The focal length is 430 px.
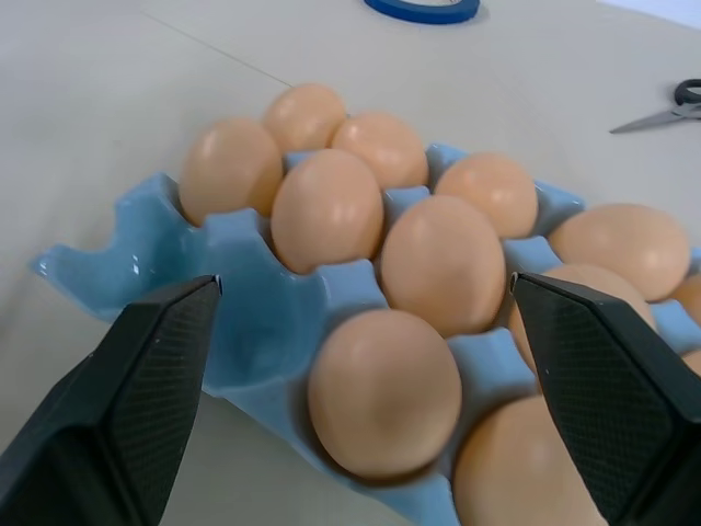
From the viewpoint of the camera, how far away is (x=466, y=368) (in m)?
0.119

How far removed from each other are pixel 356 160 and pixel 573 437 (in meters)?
0.109

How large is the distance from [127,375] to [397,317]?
0.073 metres

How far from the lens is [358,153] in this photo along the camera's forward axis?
166 mm

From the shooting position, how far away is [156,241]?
0.509 ft

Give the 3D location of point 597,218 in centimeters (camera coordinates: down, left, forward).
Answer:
(-1.6, -9.3, 15.9)

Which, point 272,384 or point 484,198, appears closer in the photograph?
point 272,384

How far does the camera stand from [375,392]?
0.338 ft

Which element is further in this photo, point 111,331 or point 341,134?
point 341,134

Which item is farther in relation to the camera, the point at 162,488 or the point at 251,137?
the point at 251,137

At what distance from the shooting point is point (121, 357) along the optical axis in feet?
0.207

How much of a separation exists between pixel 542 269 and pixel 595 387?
82 millimetres

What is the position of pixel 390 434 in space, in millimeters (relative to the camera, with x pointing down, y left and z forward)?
(40, -11, 101)

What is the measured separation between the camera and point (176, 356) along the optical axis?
0.075 meters

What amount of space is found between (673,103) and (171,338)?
404 millimetres

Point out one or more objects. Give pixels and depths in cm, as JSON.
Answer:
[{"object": "egg", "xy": [383, 392], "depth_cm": 10.3}]

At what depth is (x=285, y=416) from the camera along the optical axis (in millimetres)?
107

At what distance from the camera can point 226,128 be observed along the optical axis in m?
0.162
